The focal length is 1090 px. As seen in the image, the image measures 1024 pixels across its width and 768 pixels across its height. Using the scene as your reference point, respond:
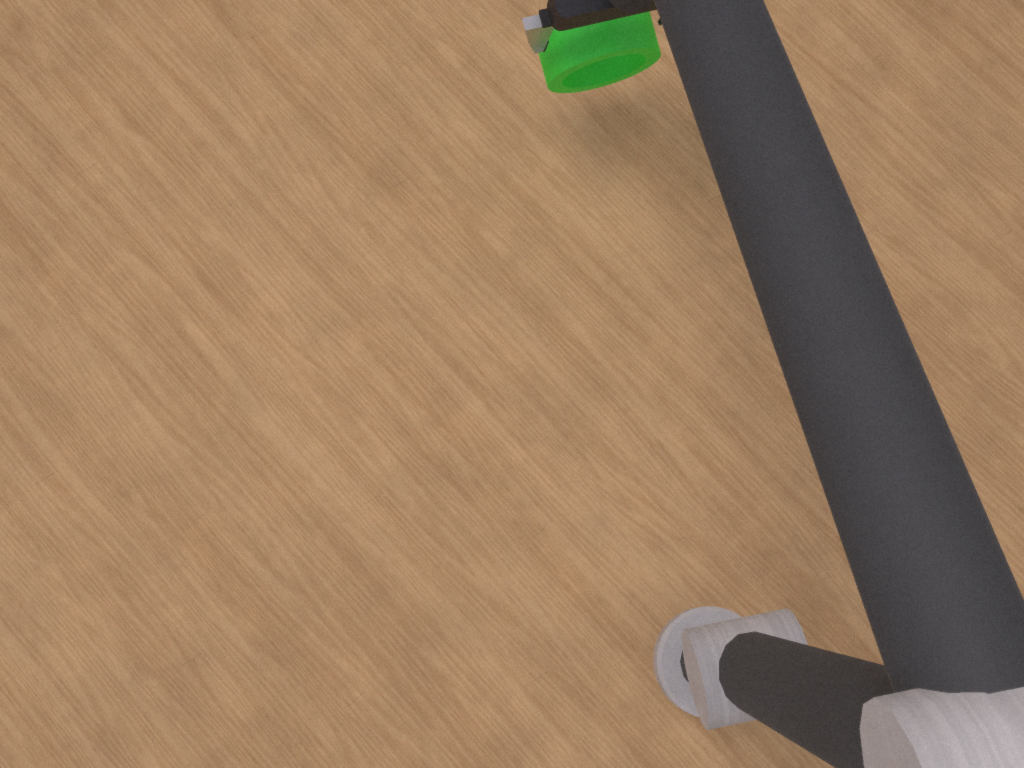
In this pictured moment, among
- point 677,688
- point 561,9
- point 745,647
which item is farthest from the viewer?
point 677,688

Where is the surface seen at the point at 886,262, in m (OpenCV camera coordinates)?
(0.380, -0.123, 1.107)

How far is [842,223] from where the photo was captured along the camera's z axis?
20.34 inches

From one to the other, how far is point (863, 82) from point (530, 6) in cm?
36.2

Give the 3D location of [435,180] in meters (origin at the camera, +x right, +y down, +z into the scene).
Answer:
(-0.079, -0.211, 1.129)

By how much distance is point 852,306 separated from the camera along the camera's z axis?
19.16 inches

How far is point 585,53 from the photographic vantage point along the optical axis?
2.972 ft

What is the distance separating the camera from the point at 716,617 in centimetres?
99.7

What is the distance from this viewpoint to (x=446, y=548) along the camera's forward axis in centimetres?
104.7

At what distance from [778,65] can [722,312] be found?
1.740ft

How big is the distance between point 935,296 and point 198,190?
759mm

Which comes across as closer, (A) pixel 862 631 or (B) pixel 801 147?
(B) pixel 801 147

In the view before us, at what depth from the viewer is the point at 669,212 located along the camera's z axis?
1.120 m

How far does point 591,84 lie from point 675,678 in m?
0.543

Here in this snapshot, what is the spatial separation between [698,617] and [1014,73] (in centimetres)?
66.8

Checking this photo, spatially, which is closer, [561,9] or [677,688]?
[561,9]

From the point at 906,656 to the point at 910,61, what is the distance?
2.973 ft

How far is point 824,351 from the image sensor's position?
18.93 inches

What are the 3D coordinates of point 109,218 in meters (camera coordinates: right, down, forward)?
(-0.414, -0.170, 1.122)

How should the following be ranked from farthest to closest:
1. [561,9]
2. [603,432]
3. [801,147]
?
[603,432]
[561,9]
[801,147]

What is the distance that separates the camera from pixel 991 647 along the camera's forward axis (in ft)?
1.310

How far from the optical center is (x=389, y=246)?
3.654 feet
